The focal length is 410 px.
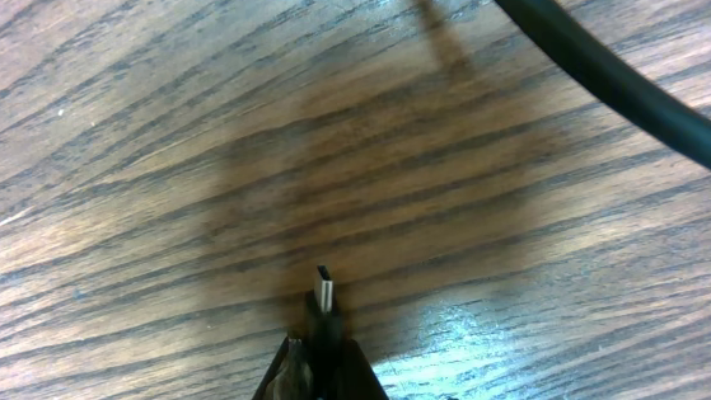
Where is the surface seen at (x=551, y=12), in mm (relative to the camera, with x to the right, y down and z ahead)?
(35, -34, 76)

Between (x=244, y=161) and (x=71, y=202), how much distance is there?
45mm

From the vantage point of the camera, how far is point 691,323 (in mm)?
93

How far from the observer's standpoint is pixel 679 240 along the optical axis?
0.088 m

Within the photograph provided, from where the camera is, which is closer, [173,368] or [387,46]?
[387,46]

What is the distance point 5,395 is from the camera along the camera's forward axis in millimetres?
111

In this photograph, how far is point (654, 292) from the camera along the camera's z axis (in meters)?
0.091

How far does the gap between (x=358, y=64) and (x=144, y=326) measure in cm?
8.3

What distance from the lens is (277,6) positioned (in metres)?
0.080

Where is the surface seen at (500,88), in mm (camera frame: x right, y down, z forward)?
(28, -22, 82)

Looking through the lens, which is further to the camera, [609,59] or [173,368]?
[173,368]

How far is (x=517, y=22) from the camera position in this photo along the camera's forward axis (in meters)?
0.078

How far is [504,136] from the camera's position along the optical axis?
8.4cm

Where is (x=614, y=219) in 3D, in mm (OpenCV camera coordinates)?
(54, 4, 88)

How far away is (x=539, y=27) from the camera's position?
0.253 ft

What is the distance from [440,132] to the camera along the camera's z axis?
0.085 metres

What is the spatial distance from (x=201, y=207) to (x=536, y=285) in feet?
0.252

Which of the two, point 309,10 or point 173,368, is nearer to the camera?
point 309,10

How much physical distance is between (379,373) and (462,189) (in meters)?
0.050

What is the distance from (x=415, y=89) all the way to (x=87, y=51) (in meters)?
0.070
